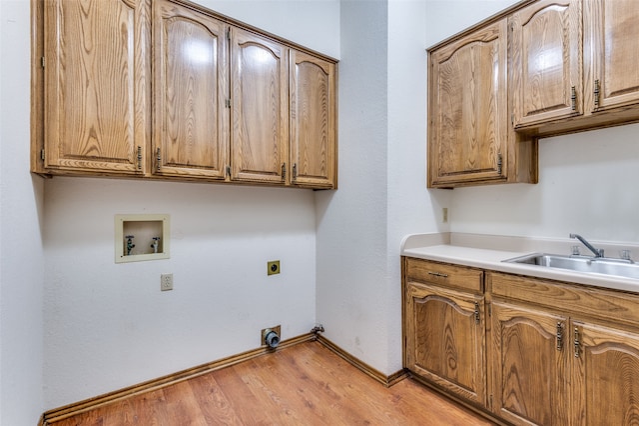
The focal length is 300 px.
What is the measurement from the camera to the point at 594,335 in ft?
4.01

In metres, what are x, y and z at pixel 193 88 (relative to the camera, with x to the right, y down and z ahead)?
(-0.73, -0.72, 1.71)

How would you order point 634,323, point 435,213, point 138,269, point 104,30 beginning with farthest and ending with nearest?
1. point 435,213
2. point 138,269
3. point 104,30
4. point 634,323

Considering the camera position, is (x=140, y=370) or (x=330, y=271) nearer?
(x=140, y=370)

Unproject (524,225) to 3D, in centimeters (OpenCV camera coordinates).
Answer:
(134, 8, 195)

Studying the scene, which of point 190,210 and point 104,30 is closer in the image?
point 104,30

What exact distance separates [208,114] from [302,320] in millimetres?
1722

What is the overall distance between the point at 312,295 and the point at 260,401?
0.94m

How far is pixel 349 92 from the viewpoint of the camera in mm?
2197

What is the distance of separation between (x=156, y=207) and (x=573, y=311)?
224 centimetres

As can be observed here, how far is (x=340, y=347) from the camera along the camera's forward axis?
2260mm

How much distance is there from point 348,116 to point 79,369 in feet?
7.43

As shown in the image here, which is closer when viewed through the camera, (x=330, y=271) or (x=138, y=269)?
(x=138, y=269)

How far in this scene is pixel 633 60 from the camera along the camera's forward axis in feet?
4.35

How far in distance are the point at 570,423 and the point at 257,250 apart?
1937mm

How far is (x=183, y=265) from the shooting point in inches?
76.8

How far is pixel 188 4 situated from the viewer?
1.68 meters

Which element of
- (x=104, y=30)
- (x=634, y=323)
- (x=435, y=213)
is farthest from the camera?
(x=435, y=213)

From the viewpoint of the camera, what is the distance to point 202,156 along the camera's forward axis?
175cm

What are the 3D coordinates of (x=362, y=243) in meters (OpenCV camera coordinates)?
(0.30, 0.21, 2.07)

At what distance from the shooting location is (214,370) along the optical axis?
6.68ft

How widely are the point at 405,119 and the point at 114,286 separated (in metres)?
2.07

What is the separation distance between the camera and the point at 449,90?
201 cm
